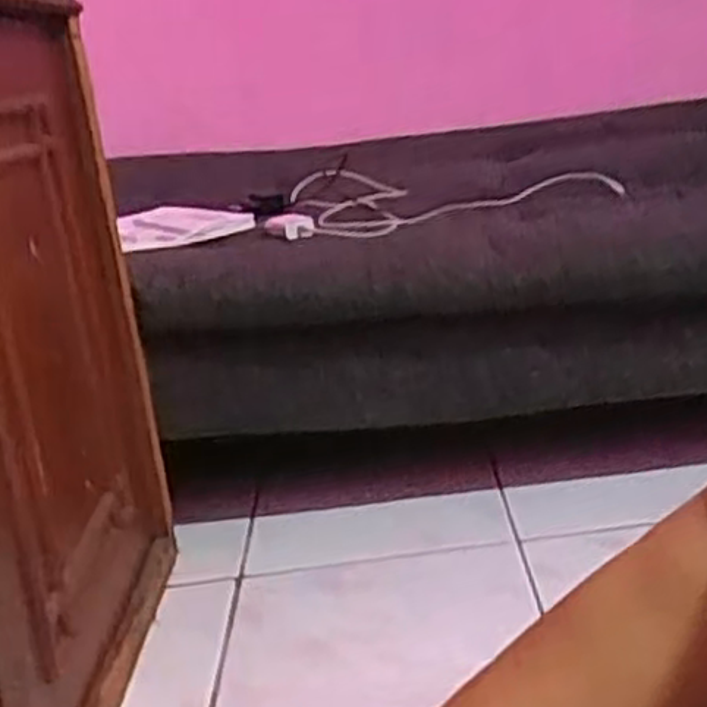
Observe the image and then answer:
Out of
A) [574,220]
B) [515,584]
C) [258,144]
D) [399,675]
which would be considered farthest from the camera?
[258,144]

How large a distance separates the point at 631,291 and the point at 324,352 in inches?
13.12

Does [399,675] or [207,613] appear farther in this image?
[207,613]

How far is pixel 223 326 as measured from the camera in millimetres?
1082

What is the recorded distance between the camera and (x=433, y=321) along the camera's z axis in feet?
3.569

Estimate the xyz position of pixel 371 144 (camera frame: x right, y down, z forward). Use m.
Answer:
(0.035, -0.398, 1.933)

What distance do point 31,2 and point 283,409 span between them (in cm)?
48.5

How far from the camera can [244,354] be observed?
43.06 inches

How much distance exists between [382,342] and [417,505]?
0.227 meters

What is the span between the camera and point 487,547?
1.075 meters

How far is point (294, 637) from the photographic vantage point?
0.950m

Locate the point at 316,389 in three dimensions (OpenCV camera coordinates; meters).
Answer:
(-0.041, 0.039, 1.122)

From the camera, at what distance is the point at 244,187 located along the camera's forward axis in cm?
200.2

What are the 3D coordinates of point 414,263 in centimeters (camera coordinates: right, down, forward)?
(6.6, -9.8, 110.0)

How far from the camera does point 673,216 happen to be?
1261mm

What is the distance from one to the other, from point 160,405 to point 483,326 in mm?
355

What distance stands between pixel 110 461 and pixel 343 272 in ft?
1.039

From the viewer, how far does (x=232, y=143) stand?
1.876m

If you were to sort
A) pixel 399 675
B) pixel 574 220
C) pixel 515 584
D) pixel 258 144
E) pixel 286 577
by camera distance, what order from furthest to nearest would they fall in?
pixel 258 144, pixel 574 220, pixel 286 577, pixel 515 584, pixel 399 675

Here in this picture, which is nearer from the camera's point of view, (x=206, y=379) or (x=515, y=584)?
(x=515, y=584)

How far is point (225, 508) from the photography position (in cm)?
122.3

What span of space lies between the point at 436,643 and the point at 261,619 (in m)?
0.183

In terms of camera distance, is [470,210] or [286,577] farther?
[470,210]
